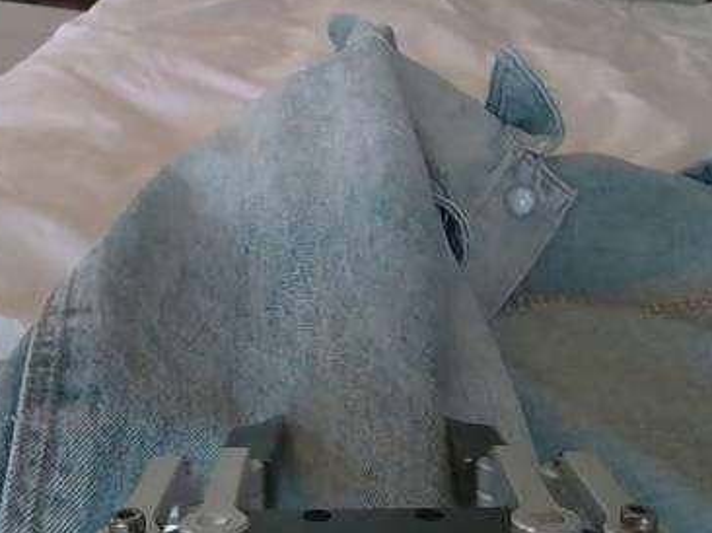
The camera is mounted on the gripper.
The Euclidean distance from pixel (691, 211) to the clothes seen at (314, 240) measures 11.5 inches.
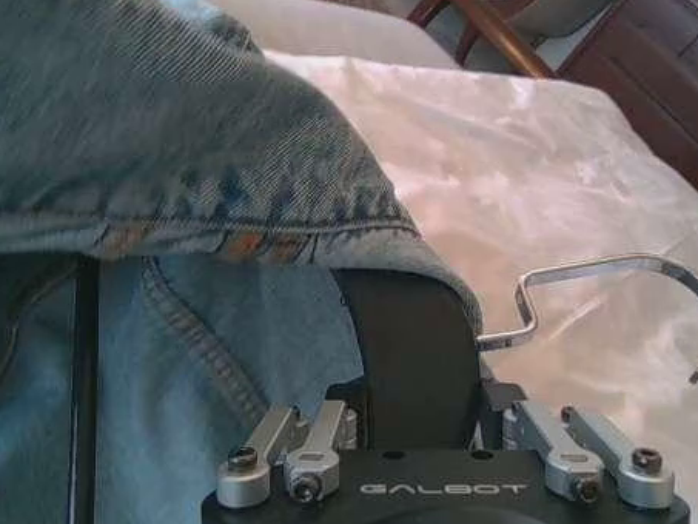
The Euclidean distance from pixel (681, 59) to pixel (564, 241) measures 91.1 inches.
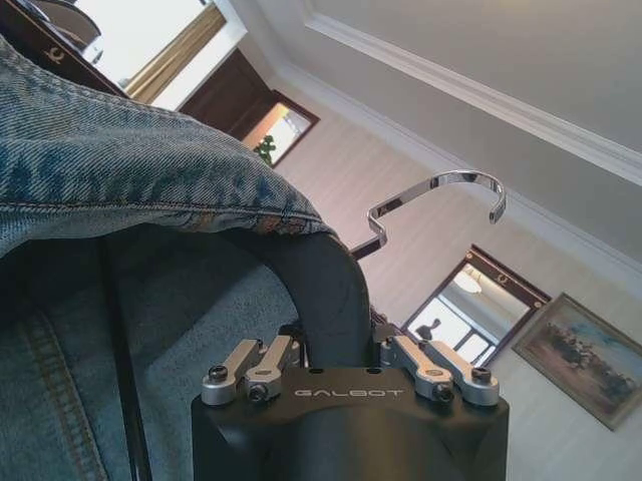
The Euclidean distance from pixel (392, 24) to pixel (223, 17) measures 105.9 inches.
